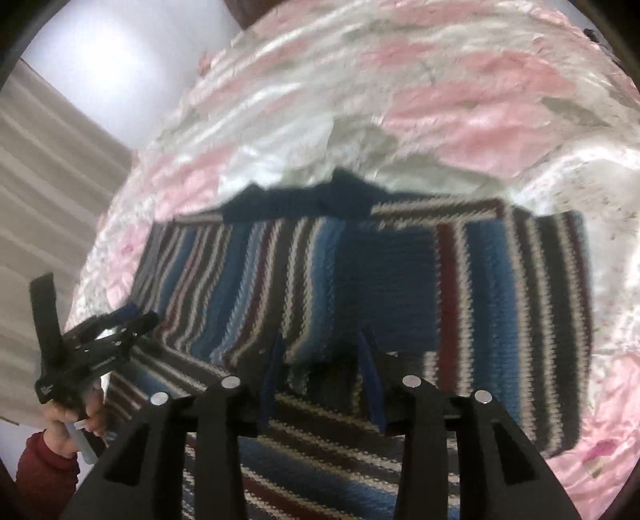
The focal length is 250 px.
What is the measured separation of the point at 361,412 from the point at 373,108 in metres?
0.329

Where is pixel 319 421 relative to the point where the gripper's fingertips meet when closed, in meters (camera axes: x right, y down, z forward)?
(0.000, 0.068, 0.022)

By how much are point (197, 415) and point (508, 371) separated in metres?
0.162

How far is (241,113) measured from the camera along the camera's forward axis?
1.302ft

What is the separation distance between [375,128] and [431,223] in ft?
0.500

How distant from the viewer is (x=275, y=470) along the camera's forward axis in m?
0.144

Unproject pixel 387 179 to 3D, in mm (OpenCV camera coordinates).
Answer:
(66, -89, 215)

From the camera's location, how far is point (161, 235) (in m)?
0.330

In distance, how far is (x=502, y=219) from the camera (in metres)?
0.142

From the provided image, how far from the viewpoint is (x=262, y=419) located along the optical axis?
69mm

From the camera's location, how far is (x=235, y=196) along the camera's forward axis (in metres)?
0.290

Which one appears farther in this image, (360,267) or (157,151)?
(157,151)

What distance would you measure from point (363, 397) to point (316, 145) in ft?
0.892

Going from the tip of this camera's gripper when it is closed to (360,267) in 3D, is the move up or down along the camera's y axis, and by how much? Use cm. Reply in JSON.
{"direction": "up", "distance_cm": 4.1}

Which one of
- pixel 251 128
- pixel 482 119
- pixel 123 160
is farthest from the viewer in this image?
pixel 123 160

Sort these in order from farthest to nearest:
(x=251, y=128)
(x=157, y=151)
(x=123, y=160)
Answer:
(x=123, y=160) > (x=157, y=151) > (x=251, y=128)

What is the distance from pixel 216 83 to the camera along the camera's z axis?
0.577 m

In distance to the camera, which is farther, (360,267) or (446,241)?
(360,267)

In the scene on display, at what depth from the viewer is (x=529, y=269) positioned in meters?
0.121

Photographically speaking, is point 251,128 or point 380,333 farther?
point 251,128

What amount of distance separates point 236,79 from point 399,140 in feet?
2.002

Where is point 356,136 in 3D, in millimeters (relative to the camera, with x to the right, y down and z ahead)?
(45, -159, 253)

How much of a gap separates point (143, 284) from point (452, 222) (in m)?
0.392

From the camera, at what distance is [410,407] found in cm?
6.7

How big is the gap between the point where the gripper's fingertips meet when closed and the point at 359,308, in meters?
0.051

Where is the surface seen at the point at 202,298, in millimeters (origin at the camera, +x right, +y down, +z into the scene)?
(-120, 26, 235)

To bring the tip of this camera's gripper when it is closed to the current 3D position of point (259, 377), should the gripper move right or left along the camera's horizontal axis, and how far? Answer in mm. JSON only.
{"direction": "left", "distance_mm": 22}
